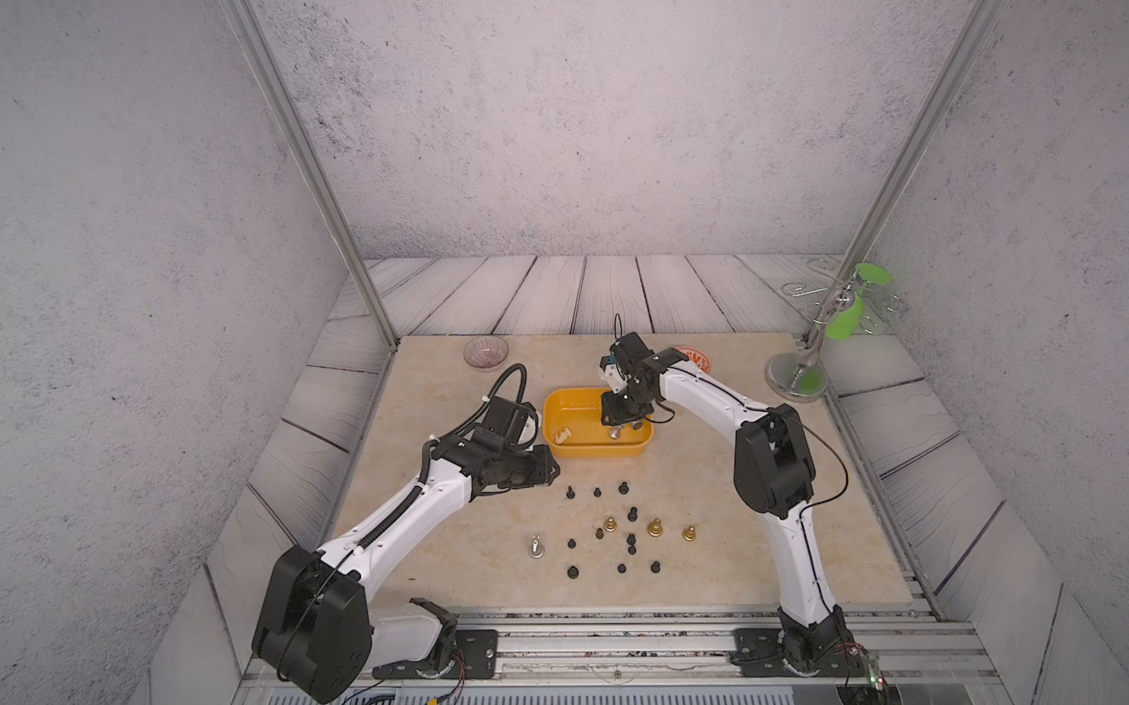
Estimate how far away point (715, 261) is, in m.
1.10
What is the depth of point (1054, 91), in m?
0.63
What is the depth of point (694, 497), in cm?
93.7
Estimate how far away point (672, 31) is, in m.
0.75
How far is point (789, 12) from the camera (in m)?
0.73
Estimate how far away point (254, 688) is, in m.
0.72
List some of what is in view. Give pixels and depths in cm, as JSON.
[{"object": "small clear glass bowl", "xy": [485, 353], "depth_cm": 118.3}, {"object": "aluminium rail frame", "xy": [900, 655], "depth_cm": 75.8}, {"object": "green cup on stand", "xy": [842, 326], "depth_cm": 101.8}]
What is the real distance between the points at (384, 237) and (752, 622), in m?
1.11
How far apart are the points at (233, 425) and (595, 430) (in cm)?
66.7
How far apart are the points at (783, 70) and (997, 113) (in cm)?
33.9
